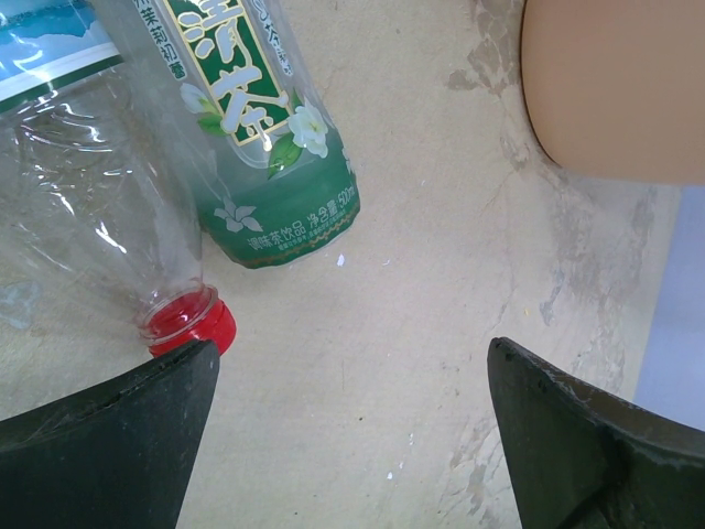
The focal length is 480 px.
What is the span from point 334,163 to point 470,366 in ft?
0.833

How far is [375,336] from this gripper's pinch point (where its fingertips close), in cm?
15.4

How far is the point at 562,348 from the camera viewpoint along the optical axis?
19.30 inches

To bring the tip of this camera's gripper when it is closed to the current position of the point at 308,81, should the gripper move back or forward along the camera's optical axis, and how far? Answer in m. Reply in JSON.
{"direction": "forward", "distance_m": 0.030}

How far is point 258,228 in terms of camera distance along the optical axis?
17.5cm

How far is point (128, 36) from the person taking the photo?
14.6 centimetres

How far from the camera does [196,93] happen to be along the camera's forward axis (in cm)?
15.3

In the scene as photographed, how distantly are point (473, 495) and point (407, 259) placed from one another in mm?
242

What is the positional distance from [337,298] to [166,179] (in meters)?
0.136

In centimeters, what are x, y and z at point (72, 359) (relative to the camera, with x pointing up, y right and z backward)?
(-3.7, -11.0, -19.0)

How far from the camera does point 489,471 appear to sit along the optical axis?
42.3 centimetres

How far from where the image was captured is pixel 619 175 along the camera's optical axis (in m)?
0.373

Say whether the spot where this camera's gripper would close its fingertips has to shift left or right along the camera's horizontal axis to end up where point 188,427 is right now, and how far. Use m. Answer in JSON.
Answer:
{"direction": "left", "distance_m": 0.043}

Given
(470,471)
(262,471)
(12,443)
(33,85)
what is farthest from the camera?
(470,471)

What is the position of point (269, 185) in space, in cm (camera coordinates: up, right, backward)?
(2.7, -2.9, -16.7)

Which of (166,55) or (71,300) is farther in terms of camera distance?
(71,300)

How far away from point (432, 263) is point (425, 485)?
0.174 metres

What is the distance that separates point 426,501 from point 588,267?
1.004 ft

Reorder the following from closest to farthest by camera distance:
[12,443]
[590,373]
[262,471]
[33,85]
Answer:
1. [12,443]
2. [33,85]
3. [262,471]
4. [590,373]

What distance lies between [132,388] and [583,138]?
0.359 metres

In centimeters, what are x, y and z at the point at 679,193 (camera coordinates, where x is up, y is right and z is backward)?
(10.8, 49.5, -69.2)

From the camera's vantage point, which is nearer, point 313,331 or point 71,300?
point 71,300

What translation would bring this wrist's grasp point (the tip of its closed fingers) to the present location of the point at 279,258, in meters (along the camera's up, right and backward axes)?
(0.028, -0.028, -0.035)

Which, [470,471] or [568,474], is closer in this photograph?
[568,474]

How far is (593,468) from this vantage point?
7.7 centimetres

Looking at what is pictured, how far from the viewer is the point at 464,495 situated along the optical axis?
0.400m

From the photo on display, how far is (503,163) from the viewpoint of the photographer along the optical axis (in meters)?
0.366
